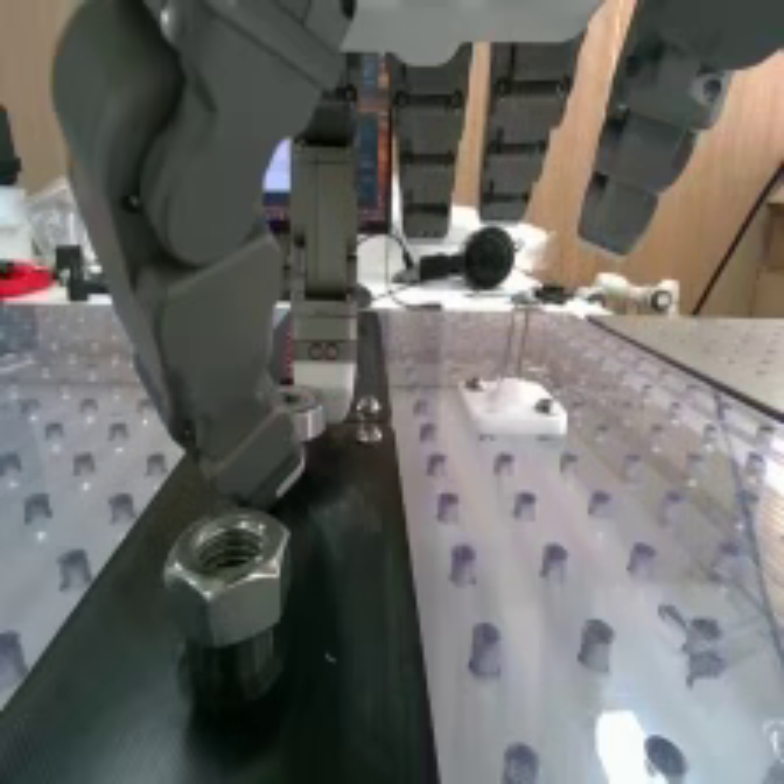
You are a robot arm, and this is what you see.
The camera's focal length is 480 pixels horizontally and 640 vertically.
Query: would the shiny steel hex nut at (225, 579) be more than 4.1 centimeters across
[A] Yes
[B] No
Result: [B]
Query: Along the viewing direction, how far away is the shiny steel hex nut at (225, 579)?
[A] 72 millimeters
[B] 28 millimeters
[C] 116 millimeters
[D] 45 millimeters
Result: [A]
